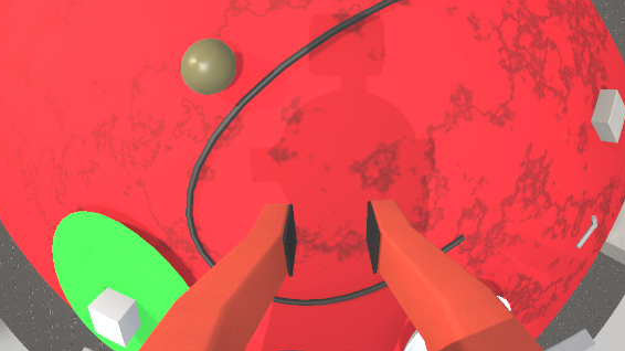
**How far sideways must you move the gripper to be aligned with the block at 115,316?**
20.8 cm left

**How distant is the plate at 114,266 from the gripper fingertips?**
25.6 cm

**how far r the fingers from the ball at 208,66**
12.1 cm

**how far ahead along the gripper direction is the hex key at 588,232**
9.5 cm

